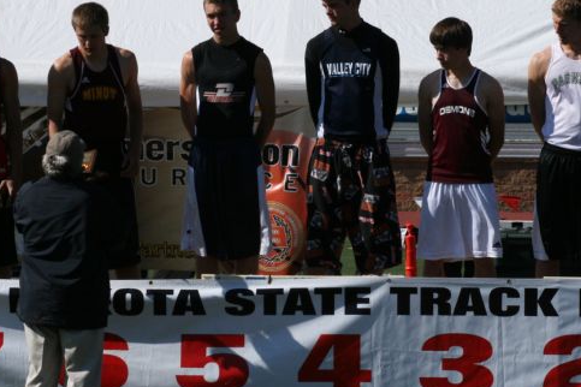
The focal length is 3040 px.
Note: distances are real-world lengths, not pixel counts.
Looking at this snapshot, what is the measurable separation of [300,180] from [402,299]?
18.6ft

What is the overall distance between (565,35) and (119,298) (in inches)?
118

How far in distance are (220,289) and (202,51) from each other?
2.14 m

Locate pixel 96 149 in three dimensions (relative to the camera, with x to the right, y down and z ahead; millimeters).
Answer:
(-1067, -242, 16760)

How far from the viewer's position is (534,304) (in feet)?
49.4

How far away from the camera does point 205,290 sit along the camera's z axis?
15.2 metres

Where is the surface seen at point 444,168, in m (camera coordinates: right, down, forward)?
(0.84, -0.13, 16.62)

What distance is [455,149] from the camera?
16549 mm

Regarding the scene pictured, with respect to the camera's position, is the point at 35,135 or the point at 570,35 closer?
the point at 570,35

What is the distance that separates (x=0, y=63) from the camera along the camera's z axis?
16559 millimetres

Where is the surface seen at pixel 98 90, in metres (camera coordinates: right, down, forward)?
(-1.06, -0.56, 16.69)

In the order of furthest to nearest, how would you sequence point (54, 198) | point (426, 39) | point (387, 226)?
point (426, 39) > point (387, 226) > point (54, 198)

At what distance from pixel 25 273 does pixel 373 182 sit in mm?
2788

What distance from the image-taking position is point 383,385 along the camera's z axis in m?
15.1

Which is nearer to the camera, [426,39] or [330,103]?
[330,103]

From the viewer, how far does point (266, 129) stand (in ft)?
56.0

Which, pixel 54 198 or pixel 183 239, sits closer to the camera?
pixel 54 198

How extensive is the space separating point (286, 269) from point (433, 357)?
558cm

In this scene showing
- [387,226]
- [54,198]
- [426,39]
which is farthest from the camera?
[426,39]

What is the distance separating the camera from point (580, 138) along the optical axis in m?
16.5

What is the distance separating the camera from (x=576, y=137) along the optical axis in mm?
16464

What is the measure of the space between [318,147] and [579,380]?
2.49m

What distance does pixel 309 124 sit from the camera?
20592 millimetres
